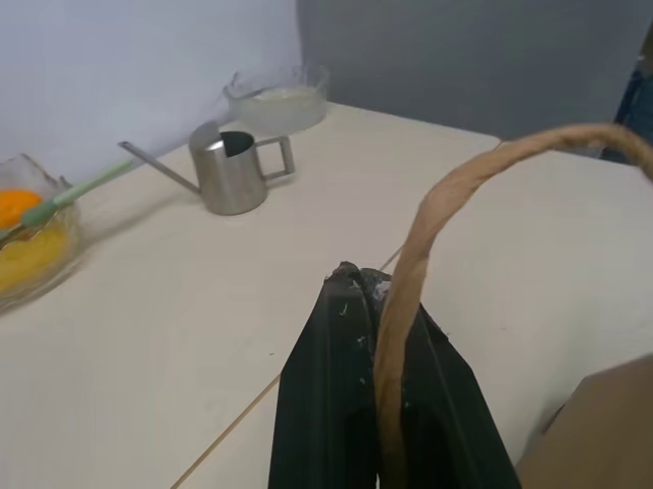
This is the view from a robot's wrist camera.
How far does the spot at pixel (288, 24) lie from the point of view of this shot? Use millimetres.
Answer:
approximately 728 millimetres
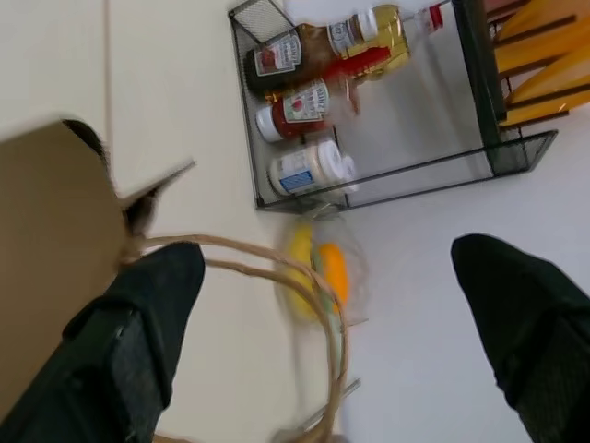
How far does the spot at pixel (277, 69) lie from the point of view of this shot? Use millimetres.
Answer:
approximately 504 millimetres
